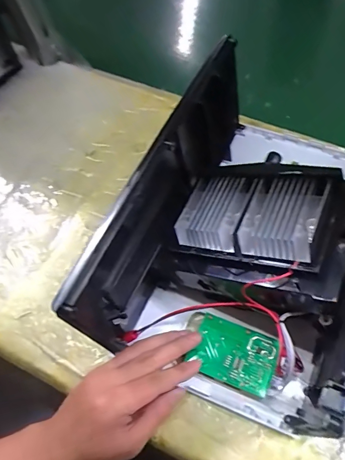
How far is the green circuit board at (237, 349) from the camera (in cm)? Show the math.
Endpoints: (186, 328), (277, 364)
Physical size ~ 9.7 cm
Size in the image = sqrt((277 - 186)**2 + (364 - 328)**2) = 98 px
Focal length ~ 370 px
Depth = focal length * physical size / size in the image = 370 * 9.7 / 98 = 36.6 cm
